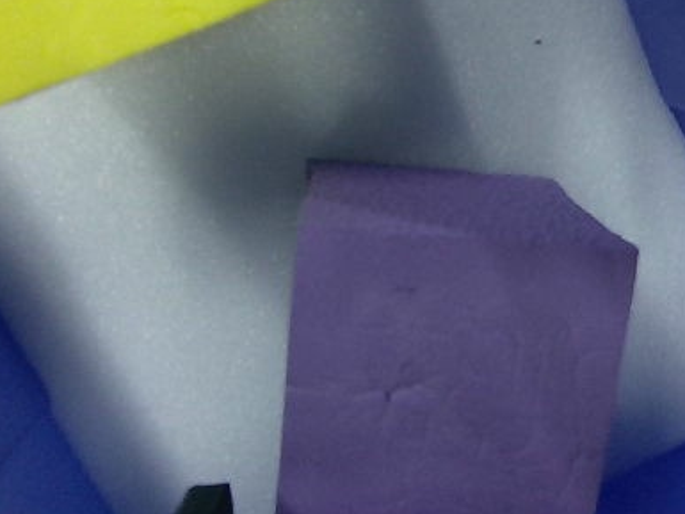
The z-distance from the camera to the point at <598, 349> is 14cm.
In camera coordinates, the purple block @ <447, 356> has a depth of 15cm.
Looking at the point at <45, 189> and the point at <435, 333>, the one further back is the point at <45, 189>.
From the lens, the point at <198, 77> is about 19cm away.
